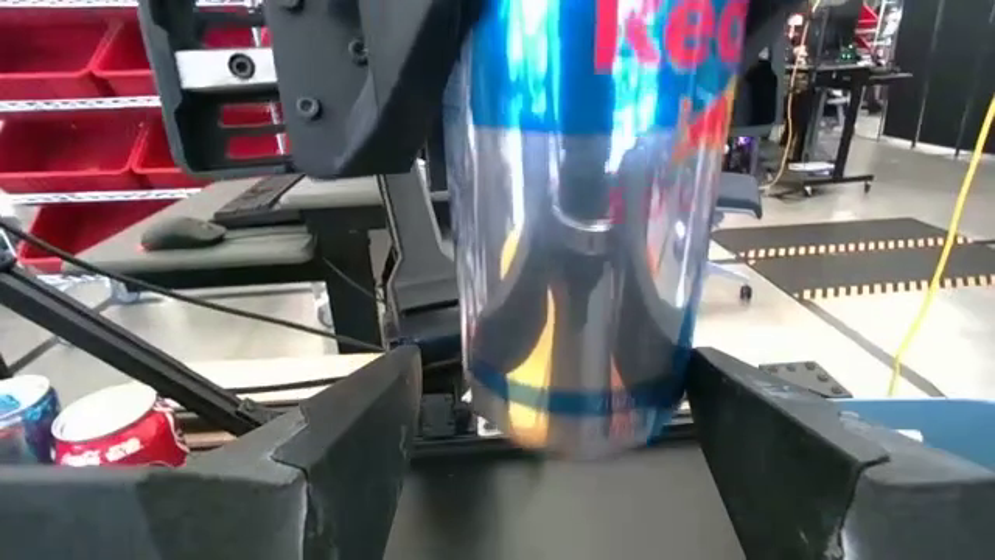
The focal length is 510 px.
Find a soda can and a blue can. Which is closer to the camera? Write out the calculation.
Soda can: pixel (115, 428), depth ≈ 30.3 cm
Blue can: pixel (588, 103), depth ≈ 7.4 cm
Comparison: 7.4 < 30.3
Closer: blue can
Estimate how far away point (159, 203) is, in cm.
206.2
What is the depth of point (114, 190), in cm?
199.0
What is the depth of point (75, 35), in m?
1.840
